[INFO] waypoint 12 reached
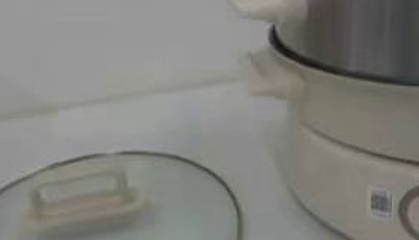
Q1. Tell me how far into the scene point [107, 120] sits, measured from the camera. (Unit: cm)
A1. Approximately 65.7 cm.

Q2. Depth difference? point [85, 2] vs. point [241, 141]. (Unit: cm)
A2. Approximately 9.2 cm.

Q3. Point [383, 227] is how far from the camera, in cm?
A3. Approximately 36.9 cm.

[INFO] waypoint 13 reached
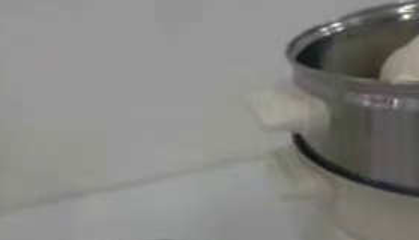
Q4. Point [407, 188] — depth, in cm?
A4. Approximately 32.2 cm.

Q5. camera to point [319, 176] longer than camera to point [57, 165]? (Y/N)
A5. N.

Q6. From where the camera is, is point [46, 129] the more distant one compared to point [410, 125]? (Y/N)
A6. Y.

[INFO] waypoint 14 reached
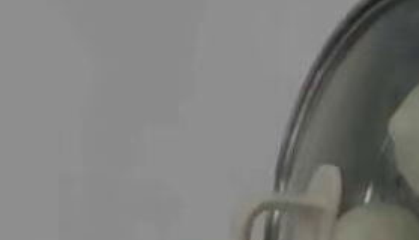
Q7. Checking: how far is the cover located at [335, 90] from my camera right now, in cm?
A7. Approximately 32.9 cm.

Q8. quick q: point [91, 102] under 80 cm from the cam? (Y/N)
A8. Y.

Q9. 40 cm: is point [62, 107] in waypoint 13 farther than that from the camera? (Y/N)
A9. Y.

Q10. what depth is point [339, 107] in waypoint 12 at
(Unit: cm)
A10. Approximately 35.6 cm.

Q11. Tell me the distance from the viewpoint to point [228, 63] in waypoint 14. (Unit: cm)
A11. Approximately 53.2 cm.

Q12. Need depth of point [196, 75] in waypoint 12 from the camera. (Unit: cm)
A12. Approximately 72.7 cm.

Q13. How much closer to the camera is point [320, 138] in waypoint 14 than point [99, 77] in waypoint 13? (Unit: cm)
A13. 32.4 cm.

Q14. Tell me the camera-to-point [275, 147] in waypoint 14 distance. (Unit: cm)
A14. Approximately 54.5 cm.

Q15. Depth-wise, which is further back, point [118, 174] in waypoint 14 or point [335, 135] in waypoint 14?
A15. Point [118, 174] in waypoint 14.

